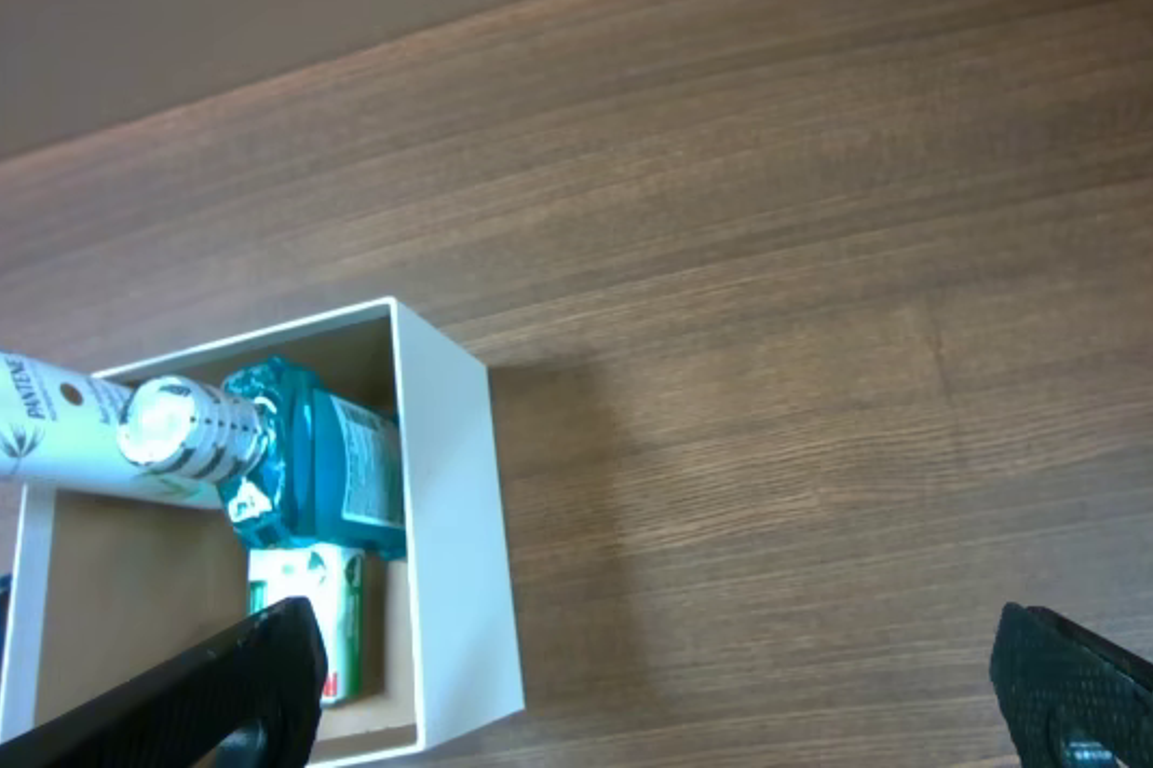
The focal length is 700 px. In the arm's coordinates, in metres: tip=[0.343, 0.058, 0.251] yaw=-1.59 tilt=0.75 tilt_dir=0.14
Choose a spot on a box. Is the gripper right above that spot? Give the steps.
Box: at (128, 592)
Going straight down, the gripper lands at: (753, 611)
Error right in the picture ≈ -0.310 m
Error up in the picture ≈ 0.005 m
Picture right, in the arm's axes = (cos(yaw), sin(yaw)) = (cos(-1.59), sin(-1.59)) = (-0.019, -1.000)
Picture up, in the arm's axes = (-sin(yaw), cos(yaw)) = (1.000, -0.019)
Move = error right * picture right + error up * picture up = -0.310 * (-0.019, -1.000) + 0.005 * (1.000, -0.019) = (0.011, 0.310) m
Target = tip + move = (0.343, 0.058) + (0.011, 0.310) = (0.354, 0.368) m
Distance to move = sqrt(0.011^2 + 0.310^2) = 0.310 m
Lined up (within 0.02 m)? 0.310 >= 0.02, so no
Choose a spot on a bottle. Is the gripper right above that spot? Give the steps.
Bottle: at (296, 451)
Going straight down, the gripper lands at: (753, 611)
Error right in the picture ≈ -0.166 m
Error up in the picture ≈ 0.057 m
Picture right, in the arm's axes = (cos(yaw), sin(yaw)) = (cos(-1.59), sin(-1.59)) = (-0.019, -1.000)
Picture up, in the arm's axes = (-sin(yaw), cos(yaw)) = (1.000, -0.019)
Move = error right * picture right + error up * picture up = -0.166 * (-0.019, -1.000) + 0.057 * (1.000, -0.019) = (0.060, 0.165) m
Target = tip + move = (0.343, 0.058) + (0.060, 0.165) = (0.403, 0.223) m
Distance to move = sqrt(0.060^2 + 0.165^2) = 0.176 m
Lined up (within 0.02 m)? 0.176 >= 0.02, so no
